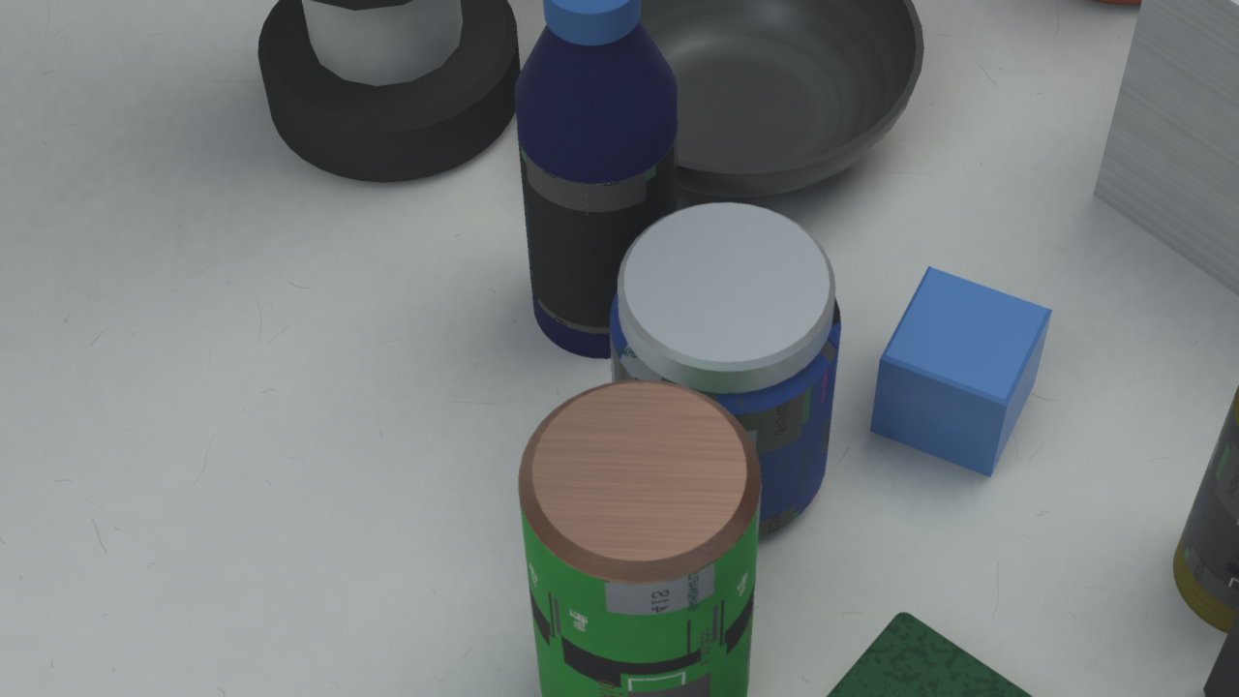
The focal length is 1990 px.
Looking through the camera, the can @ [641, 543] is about 52 cm away.
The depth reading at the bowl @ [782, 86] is 79 cm.
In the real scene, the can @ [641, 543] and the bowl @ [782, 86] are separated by 31 cm, point to point.
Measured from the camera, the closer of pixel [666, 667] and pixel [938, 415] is pixel [666, 667].
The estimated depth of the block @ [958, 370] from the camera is 65 cm.
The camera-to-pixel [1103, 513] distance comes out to 67 cm.
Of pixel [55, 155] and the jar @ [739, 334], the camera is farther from pixel [55, 155].
